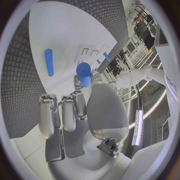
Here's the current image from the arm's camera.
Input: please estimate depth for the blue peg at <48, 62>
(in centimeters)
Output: 7.0 cm, roughly.
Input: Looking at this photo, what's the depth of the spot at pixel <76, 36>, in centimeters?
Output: Looks like 8.4 cm.
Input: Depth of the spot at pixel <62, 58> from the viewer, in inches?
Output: Close to 4.1 in.
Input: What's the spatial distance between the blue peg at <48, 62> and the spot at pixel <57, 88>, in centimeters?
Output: About 13.5 cm apart.
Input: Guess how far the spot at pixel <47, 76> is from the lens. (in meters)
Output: The spot at pixel <47, 76> sits about 0.106 m away.
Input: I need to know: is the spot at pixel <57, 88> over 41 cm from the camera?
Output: nope
